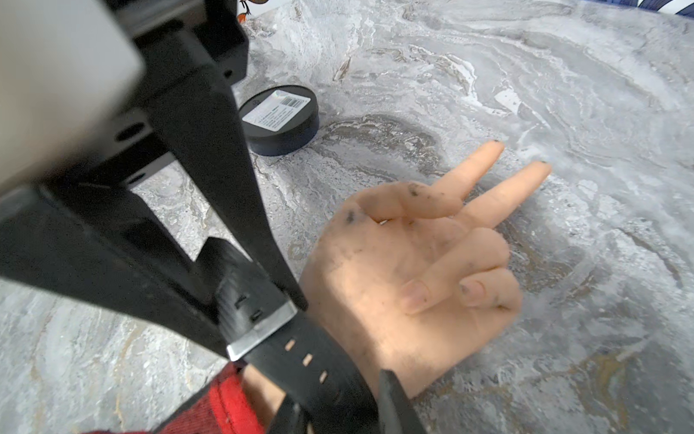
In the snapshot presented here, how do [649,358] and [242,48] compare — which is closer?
[242,48]

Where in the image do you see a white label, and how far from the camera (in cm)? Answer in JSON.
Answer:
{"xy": [279, 119], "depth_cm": 26.5}

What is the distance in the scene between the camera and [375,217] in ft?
0.46

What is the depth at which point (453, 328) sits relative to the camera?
115mm

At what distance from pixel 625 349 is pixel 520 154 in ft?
0.45

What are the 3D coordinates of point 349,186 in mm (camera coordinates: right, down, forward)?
(2, -23, 231)

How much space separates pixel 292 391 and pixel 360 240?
0.07m

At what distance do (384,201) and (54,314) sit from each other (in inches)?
9.50

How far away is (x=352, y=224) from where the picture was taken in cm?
13.4

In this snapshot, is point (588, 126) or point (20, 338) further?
point (588, 126)

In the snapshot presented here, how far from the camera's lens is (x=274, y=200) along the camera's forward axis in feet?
0.77

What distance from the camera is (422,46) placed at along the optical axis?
1.139 feet

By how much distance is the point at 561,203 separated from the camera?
0.639 feet

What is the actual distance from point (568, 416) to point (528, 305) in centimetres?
4.9

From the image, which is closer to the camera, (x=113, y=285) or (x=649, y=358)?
(x=113, y=285)

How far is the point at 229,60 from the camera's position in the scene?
96 millimetres

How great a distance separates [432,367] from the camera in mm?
110

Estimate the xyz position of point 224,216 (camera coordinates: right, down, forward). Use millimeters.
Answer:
(-35, 0, 82)
